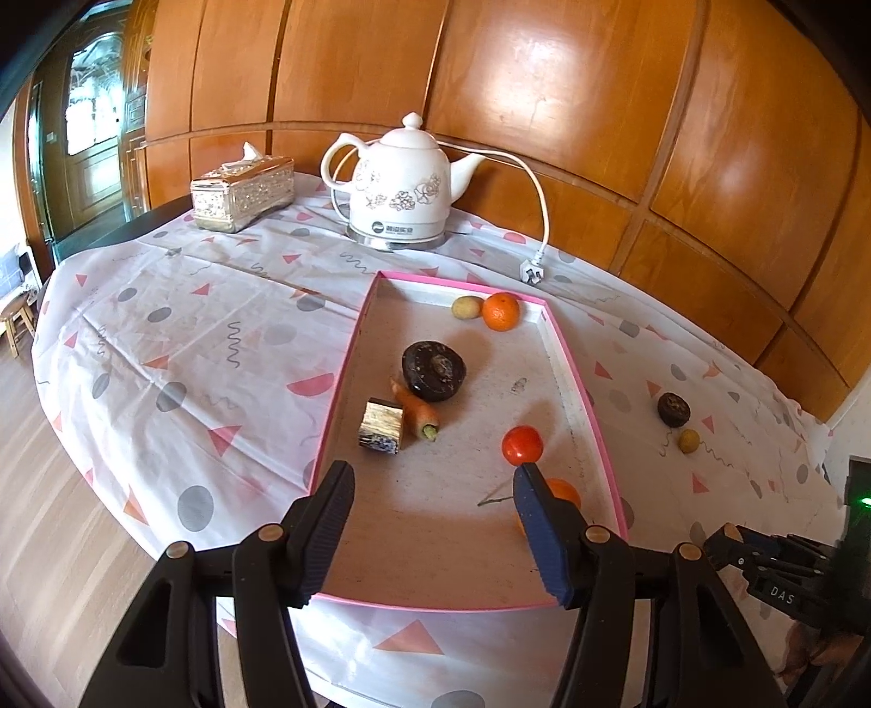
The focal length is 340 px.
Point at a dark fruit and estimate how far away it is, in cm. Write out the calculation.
Pixel: (434, 370)
Edges: (403, 352), (459, 389)
Apparent size = √((459 − 403)² + (389 − 352)²) = 67 px
Real size ≈ 4.9 cm
Distance = focal length × real size ÷ apparent size = 340 × 4.9 ÷ 67 = 24.9 cm
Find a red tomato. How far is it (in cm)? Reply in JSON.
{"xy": [521, 443], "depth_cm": 21.4}
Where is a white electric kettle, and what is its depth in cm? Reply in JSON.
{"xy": [403, 188], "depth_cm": 38.1}
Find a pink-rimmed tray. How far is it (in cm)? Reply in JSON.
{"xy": [434, 537], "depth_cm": 18.2}
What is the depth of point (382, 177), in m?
0.375
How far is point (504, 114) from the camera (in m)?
0.395
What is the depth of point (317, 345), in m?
0.284
